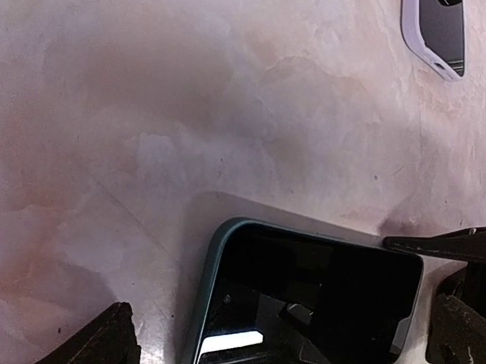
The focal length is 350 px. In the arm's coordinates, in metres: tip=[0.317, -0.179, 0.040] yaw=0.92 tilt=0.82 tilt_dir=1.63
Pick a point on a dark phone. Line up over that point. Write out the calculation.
Dark phone: pixel (308, 303)
Going straight down, the gripper lands at: (230, 296)
Error right in the picture ≈ 0.037 m
Error up in the picture ≈ -0.013 m
Picture right, in the arm's axes = (cos(yaw), sin(yaw)) = (cos(0.92), sin(0.92)) = (0.606, 0.796)
Picture up, in the arm's axes = (-sin(yaw), cos(yaw)) = (-0.796, 0.606)
Move = error right × picture right + error up × picture up = 0.037 × (0.606, 0.796) + (-0.013) × (-0.796, 0.606) = (0.033, 0.022) m
New position = tip + move = (0.317, -0.179) + (0.033, 0.022) = (0.350, -0.157) m
Length of the move = √(0.033² + 0.022²) = 0.040 m
Lined up before moving (within 0.02 m)? 0.040 ≥ 0.02, so no
